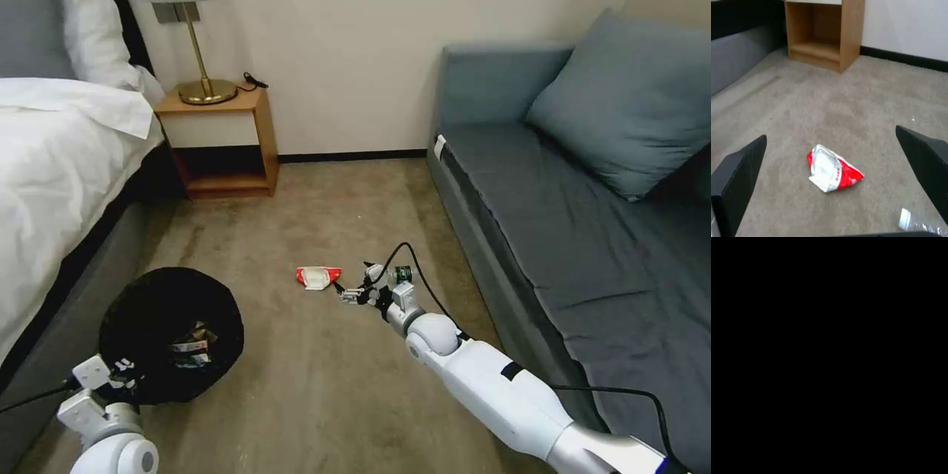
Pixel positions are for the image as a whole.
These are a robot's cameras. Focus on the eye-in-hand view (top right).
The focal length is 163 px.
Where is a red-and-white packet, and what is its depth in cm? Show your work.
Position in the image: (833, 173)
Edges: (807, 155), (848, 186)
Size in pixels = √((848 - 807)² + (186 - 155)²) = 51 px
Actual size ≈ 13.6 cm
Distance = focal length · actual size / size in pixels = 163 · 13.6 / 51 = 43.5 cm
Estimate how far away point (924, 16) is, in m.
0.905
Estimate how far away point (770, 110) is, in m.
0.695
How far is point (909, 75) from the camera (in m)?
0.917
